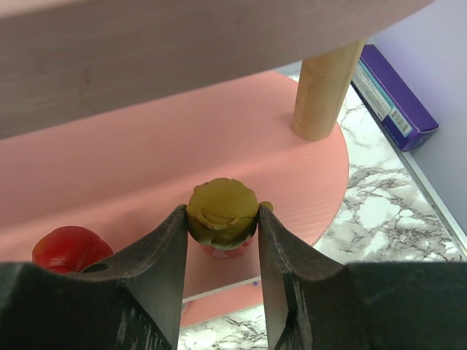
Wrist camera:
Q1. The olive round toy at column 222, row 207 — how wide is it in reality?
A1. 3.6 cm

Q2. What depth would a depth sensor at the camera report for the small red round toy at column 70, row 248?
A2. 12.9 cm

